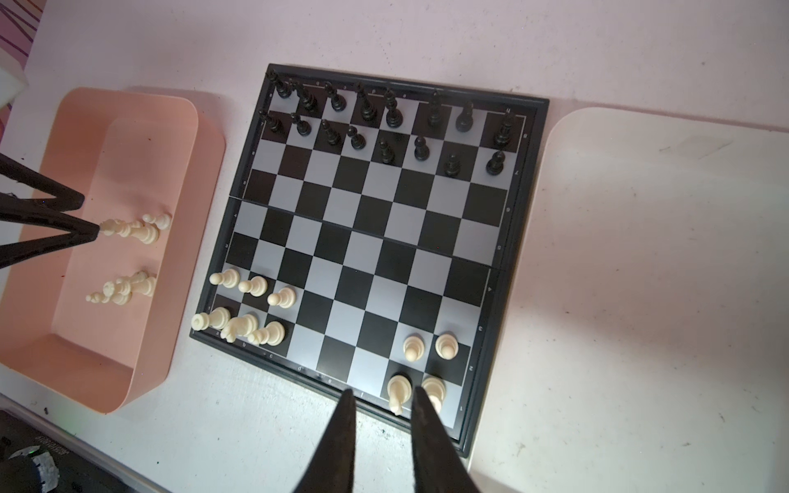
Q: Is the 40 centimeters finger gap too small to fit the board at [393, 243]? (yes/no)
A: no
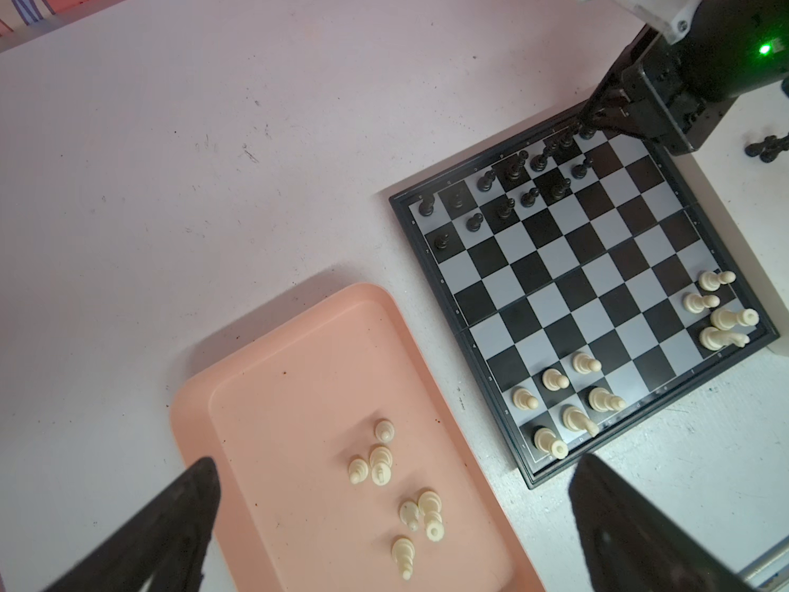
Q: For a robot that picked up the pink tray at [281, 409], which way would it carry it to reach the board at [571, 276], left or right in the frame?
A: right
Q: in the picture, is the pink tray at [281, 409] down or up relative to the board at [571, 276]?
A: down
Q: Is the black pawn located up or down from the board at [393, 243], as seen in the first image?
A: up
